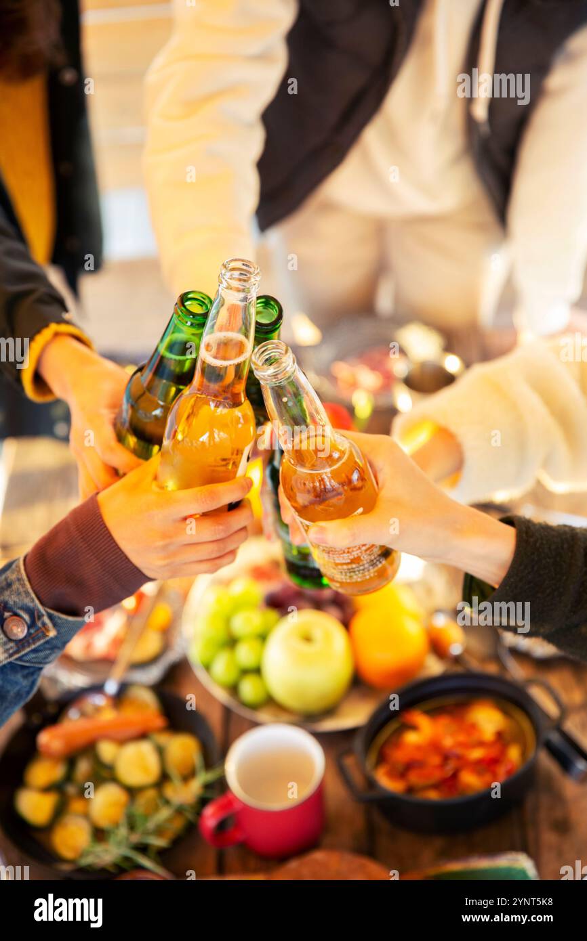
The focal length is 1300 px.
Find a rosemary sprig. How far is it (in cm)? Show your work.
Location: (143, 833)
Opposite edges: (81, 866), (222, 772)
Size in the image = sqrt((222 - 81)^2 + (866 - 772)^2) = 169 px
True size: about 14.8 cm
Depth = focal length * true size / size in the image = 1300 * 14.8 / 169 = 113.8 cm
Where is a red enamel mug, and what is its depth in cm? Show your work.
Location: (270, 793)
Opposite edges: (246, 845), (299, 728)
Size in the image = sqrt((299 - 246)^2 + (845 - 728)^2) = 128 px
True size: about 11.1 cm
Depth = focal length * true size / size in the image = 1300 * 11.1 / 128 = 112.7 cm
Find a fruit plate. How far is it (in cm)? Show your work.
Location: (274, 576)
Opposite edges: (200, 576), (361, 724)
Size in the image = sqrt((361 - 200)^2 + (724 - 576)^2) = 219 px
True size: about 21.2 cm
Depth = focal length * true size / size in the image = 1300 * 21.2 / 219 = 125.8 cm
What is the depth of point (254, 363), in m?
0.90
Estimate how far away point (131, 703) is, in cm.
123.7
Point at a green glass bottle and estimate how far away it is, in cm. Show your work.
Location: (162, 378)
Opposite edges: (130, 449), (200, 291)
Size in the image = sqrt((200 - 130)^2 + (449 - 291)^2) = 173 px
True size: about 13.4 cm
Depth = focal length * true size / size in the image = 1300 * 13.4 / 173 = 100.7 cm
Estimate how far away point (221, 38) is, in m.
1.28
